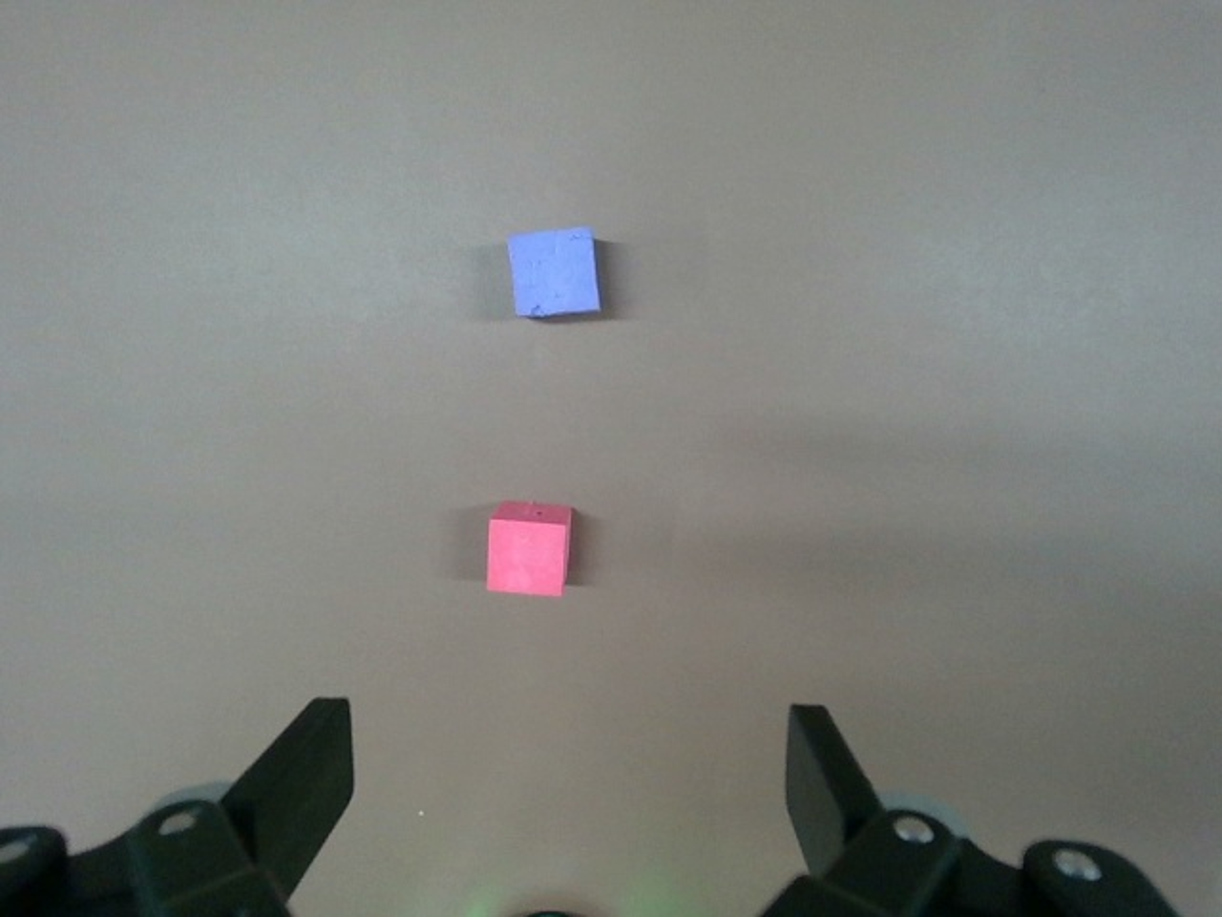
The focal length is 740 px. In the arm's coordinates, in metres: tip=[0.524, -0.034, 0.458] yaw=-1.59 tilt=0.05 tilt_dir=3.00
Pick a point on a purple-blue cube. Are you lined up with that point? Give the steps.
Purple-blue cube: at (554, 258)
Going straight down, the gripper lands at: (608, 465)
Gap right in the picture ≈ -0.035 m
Gap up in the picture ≈ 0.162 m
Picture right, in the arm's axes = (cos(yaw), sin(yaw)) = (cos(-1.59), sin(-1.59)) = (-0.019, -1.000)
Picture up, in the arm's axes = (-sin(yaw), cos(yaw)) = (1.000, -0.019)
Move = gap right × picture right + gap up × picture up = -0.035 × (-0.019, -1.000) + 0.162 × (1.000, -0.019) = (0.163, 0.032) m
New position = tip + move = (0.524, -0.034) + (0.163, 0.032) = (0.687, -0.002) m
Length of the move = √(0.163² + 0.032²) = 0.166 m
Lined up (within 0.02 m)? 0.166 ≥ 0.02, so no
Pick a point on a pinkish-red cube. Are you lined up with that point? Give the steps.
Pinkish-red cube: at (527, 533)
Going straight down, the gripper lands at: (608, 465)
Gap right in the picture ≈ -0.063 m
Gap up in the picture ≈ -0.044 m
Picture right, in the arm's axes = (cos(yaw), sin(yaw)) = (cos(-1.59), sin(-1.59)) = (-0.019, -1.000)
Picture up, in the arm's axes = (-sin(yaw), cos(yaw)) = (1.000, -0.019)
Move = gap right × picture right + gap up × picture up = -0.063 × (-0.019, -1.000) + (-0.044) × (1.000, -0.019) = (-0.043, 0.064) m
New position = tip + move = (0.524, -0.034) + (-0.043, 0.064) = (0.481, 0.030) m
Length of the move = √((-0.043)² + 0.064²) = 0.077 m
Lined up (within 0.02 m)? 0.077 ≥ 0.02, so no
